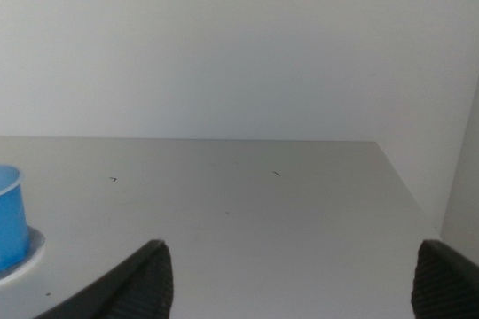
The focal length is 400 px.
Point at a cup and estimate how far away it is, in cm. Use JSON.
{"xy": [10, 230], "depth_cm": 35.9}
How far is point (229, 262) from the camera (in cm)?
38.1
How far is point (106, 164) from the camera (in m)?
0.571
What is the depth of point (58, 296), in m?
0.337
